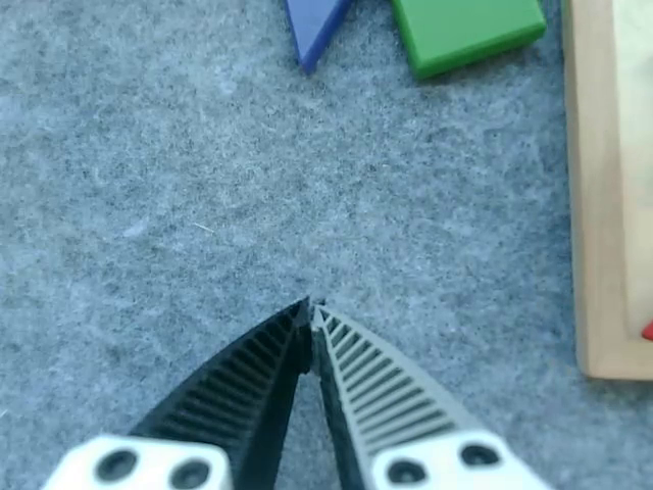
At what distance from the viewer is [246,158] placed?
0.452 feet

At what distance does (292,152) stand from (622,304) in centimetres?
9.6

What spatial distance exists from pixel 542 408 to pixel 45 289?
0.148 m

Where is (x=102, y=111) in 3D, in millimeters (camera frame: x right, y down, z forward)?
(-70, -42, 144)

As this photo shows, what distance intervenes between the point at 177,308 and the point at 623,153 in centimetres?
13.1

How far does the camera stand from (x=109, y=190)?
142 mm

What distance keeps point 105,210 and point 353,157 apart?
78 mm

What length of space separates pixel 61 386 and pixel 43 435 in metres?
0.016

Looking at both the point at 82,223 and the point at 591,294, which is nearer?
the point at 591,294

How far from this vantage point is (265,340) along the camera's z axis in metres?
0.111

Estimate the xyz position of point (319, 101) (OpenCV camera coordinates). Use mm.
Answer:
(-2, -43, 136)

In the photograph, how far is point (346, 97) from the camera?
0.135 m

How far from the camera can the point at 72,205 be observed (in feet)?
0.472

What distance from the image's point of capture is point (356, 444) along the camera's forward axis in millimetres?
79

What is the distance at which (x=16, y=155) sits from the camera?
5.80 inches

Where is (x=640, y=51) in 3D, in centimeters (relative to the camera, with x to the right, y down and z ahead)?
(8.4, -5.2, 12.3)

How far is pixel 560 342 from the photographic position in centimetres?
12.3

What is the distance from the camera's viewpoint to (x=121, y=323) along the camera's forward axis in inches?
5.48

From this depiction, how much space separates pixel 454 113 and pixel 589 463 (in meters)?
0.100

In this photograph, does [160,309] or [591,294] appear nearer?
[591,294]

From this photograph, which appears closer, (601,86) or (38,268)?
(601,86)
